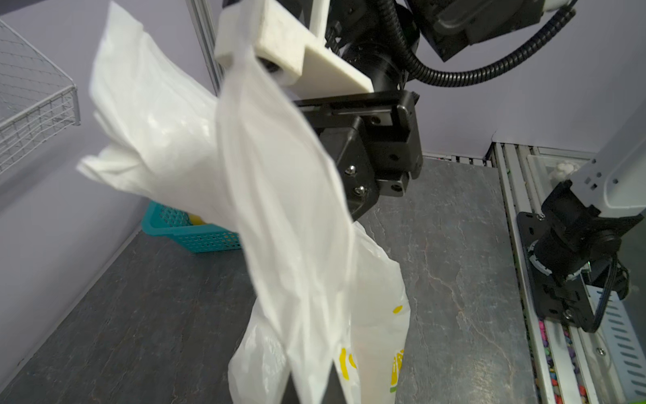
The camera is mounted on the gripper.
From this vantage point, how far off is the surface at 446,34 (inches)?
about 7.6 in
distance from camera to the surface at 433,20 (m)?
about 0.192 m
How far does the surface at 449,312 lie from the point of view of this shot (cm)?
about 42.4 cm
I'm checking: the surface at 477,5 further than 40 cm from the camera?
no
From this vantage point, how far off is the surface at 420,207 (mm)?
about 565 mm
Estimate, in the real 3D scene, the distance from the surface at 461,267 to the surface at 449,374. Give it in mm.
about 168 mm
